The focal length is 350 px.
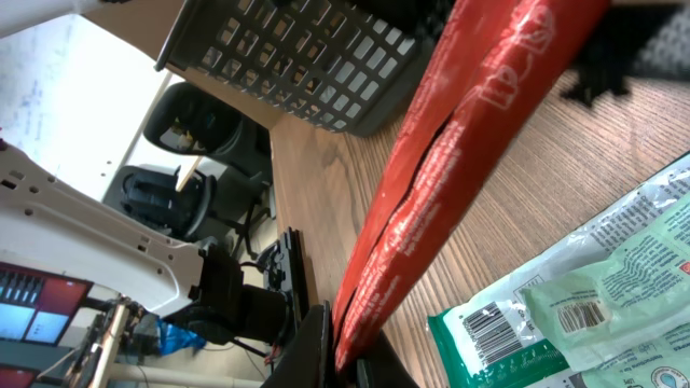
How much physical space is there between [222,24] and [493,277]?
0.353 metres

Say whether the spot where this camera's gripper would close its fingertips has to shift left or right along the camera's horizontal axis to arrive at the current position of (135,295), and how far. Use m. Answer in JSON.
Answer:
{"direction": "left", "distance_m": 0.196}

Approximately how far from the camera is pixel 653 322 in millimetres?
171

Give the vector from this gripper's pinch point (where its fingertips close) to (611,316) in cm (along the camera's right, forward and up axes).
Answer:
(14.6, 9.2, -3.2)

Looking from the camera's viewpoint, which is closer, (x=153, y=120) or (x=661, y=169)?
(x=661, y=169)

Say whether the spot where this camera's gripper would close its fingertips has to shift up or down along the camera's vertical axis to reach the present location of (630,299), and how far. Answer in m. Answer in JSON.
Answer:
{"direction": "down", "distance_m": 0.021}

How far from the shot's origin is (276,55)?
1.293ft

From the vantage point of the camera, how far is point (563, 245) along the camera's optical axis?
236 millimetres

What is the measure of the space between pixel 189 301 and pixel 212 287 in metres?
0.030

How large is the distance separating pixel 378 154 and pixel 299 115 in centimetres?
11.9

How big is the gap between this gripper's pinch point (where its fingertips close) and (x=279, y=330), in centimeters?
36.4

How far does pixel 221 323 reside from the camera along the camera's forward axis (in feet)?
1.223

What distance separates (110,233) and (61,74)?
251.8cm

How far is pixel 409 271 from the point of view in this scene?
2.47 inches

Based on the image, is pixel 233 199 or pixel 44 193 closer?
pixel 44 193

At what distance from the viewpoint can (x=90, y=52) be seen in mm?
2101

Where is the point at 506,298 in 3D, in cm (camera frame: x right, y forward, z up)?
(11.9, 25.2, -7.6)

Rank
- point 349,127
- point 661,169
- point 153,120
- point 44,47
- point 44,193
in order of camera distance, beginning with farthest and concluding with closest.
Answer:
point 44,47 > point 153,120 > point 349,127 > point 44,193 > point 661,169

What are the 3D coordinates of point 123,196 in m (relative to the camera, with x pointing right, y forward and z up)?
(-1.456, 2.318, -0.021)

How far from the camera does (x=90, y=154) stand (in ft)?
8.166

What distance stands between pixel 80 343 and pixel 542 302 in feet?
6.510

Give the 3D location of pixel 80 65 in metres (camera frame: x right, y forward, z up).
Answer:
(-1.612, 2.134, 0.792)

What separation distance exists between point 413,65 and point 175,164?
255.4 cm

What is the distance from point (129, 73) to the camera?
2.217 metres

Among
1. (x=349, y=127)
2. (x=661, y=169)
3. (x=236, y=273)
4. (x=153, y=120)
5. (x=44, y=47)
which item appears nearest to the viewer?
(x=661, y=169)

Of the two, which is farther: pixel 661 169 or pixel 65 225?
pixel 65 225

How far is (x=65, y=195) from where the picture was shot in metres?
0.291
